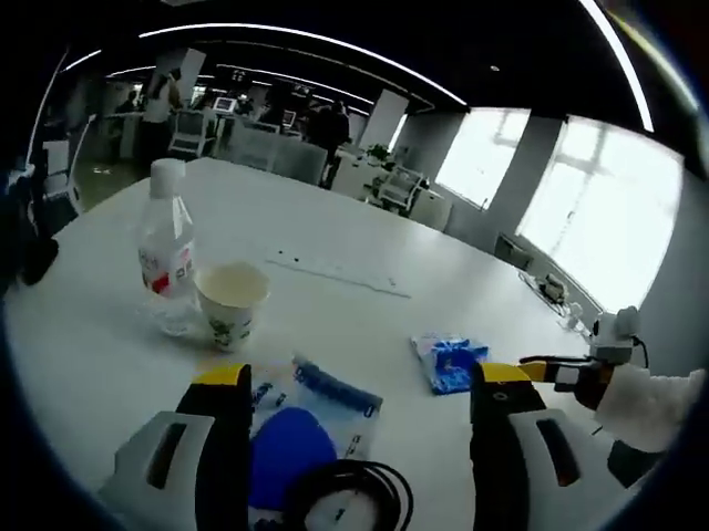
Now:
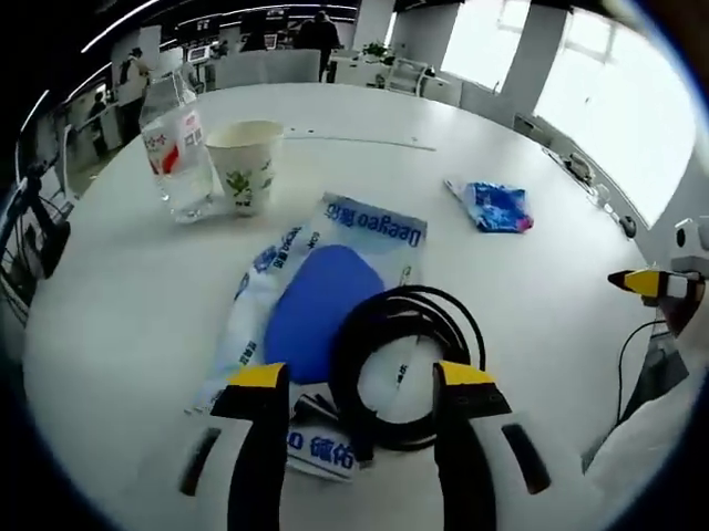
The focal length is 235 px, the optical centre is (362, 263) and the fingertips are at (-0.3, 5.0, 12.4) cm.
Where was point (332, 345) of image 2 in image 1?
[288, 489]
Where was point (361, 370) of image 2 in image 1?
[310, 509]
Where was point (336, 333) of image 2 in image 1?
[291, 481]
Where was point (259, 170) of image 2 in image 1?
[241, 325]
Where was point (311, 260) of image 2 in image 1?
[276, 419]
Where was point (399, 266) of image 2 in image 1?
[350, 434]
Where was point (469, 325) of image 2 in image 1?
[403, 490]
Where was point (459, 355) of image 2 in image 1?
[390, 506]
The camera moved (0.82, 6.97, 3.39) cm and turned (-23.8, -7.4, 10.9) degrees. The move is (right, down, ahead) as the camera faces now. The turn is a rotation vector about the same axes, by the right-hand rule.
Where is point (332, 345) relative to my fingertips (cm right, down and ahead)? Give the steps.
Match in image 1: (288, 489)
Lens distortion: too large to triangulate
Depth: about 14.2 cm
Right of the camera: about -1.8 cm
Down from the camera: about 5.2 cm
From the fingertips = (right, down, depth) - fingertips = (-1.8, 5.2, 14.2) - (-0.3, 5.0, 12.4) = (-1.5, 0.2, 1.8) cm
Between the fingers? no
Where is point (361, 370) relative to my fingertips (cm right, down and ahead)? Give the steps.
Match in image 1: (310, 509)
Lens distortion: too large to triangulate
Depth: about 13.8 cm
Right of the camera: about 0.0 cm
Down from the camera: about 6.8 cm
From the fingertips = (right, down, depth) - fingertips = (0.0, 6.8, 13.8) - (-0.3, 5.0, 12.4) = (0.3, 1.8, 1.4) cm
Between the fingers? maybe
